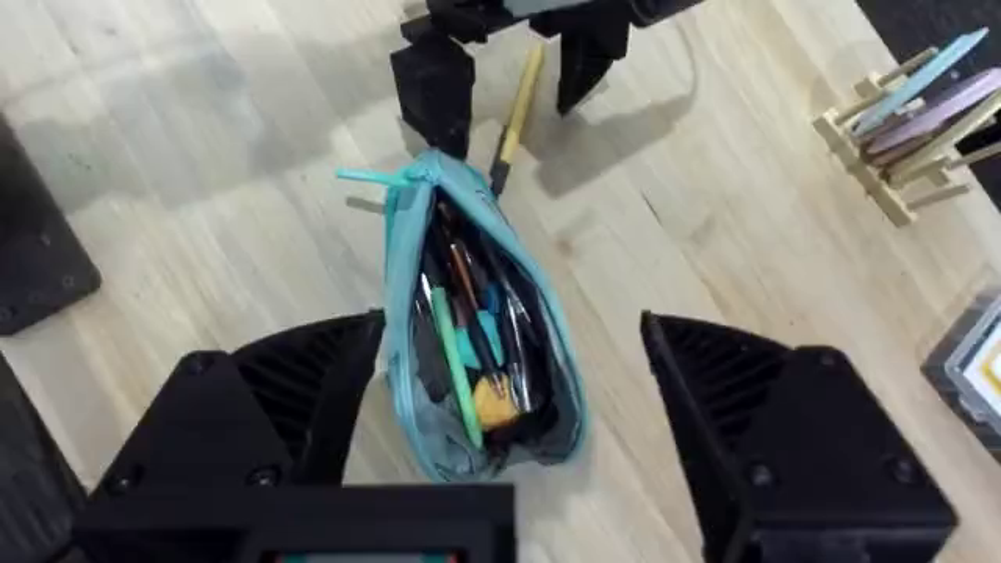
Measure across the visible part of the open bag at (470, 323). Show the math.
True size ≈ 22.0 cm
Edges: (429, 149), (504, 467)
Size in pixels = √((504 − 429)² + (467 − 149)²) = 327 px
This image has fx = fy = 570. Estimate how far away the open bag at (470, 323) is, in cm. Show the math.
Depth = focal length × true size / size in pixels = 570 × 22.0 / 327 = 38.3 cm
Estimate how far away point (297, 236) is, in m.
0.420
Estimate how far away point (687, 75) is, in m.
0.512
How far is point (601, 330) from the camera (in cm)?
45.4
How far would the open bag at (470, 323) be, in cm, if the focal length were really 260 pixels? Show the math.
Depth = focal length × true size / size in pixels = 260 × 22.0 / 327 = 17.5 cm
